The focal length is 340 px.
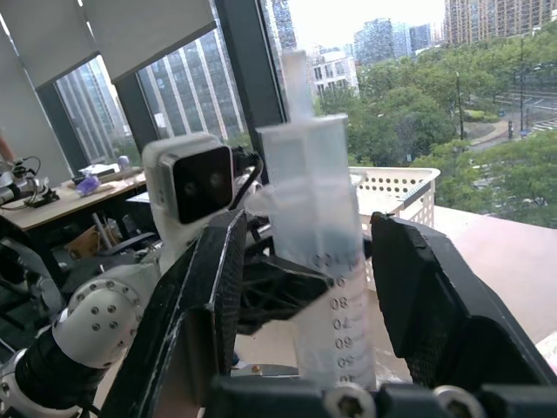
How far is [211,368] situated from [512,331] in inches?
2.15

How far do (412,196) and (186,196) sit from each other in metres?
0.352

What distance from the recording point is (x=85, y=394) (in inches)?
9.93

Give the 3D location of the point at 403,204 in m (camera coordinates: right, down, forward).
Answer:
(0.163, -0.008, 0.440)

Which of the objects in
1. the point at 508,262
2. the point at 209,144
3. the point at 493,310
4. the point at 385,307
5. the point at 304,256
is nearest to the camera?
the point at 493,310

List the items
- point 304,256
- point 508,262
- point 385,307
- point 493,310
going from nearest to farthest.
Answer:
point 493,310, point 385,307, point 304,256, point 508,262

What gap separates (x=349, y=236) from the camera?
0.125m

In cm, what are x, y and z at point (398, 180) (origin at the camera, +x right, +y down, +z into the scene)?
(20.0, -4.8, 56.0)

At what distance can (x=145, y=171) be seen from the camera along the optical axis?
0.190 metres

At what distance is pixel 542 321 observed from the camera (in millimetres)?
361

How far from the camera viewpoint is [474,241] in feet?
1.761

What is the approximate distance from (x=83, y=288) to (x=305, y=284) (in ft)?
0.622

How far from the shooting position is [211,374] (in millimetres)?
65

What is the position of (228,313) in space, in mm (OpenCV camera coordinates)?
(-10, 21, 72)

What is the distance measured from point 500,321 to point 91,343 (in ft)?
0.824

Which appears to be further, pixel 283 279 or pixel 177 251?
pixel 177 251

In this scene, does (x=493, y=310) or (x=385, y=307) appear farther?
(x=385, y=307)

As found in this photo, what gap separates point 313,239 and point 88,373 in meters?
0.215

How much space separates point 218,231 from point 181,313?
2.4 centimetres

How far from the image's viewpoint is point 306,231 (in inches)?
4.98

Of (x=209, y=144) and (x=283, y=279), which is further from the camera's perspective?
(x=209, y=144)

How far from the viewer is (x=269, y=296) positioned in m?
0.142

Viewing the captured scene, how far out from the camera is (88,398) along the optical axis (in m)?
0.257
